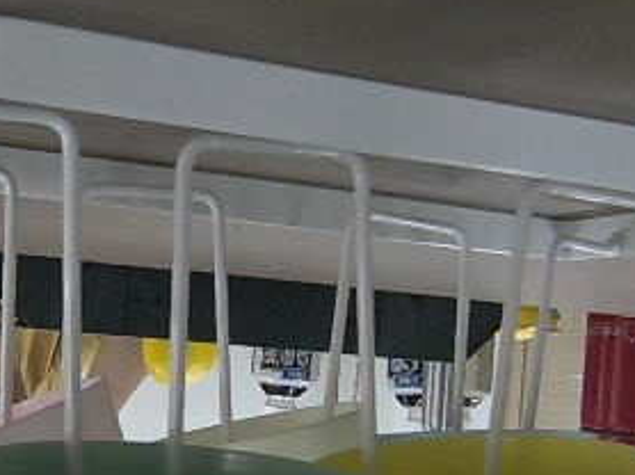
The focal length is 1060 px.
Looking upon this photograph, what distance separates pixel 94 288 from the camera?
0.677 metres

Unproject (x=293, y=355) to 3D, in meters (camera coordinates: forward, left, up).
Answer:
(0.924, 0.021, -0.102)

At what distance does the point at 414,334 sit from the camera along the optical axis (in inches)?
30.31

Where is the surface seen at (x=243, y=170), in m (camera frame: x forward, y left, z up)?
(0.327, 0.023, 0.020)

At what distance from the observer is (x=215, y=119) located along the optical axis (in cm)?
20.0

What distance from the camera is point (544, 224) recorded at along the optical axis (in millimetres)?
386

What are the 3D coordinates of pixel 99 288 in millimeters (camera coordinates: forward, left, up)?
(678, 141, -33)

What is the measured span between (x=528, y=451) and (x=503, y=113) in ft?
0.261

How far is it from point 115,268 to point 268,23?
1.694 ft

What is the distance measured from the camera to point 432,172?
316mm

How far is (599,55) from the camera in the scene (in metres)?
0.194

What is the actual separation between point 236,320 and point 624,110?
503 mm

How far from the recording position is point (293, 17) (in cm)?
18.0

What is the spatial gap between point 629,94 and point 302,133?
6.4 centimetres

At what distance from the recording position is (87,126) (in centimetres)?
27.7

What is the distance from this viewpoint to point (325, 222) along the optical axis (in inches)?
13.73
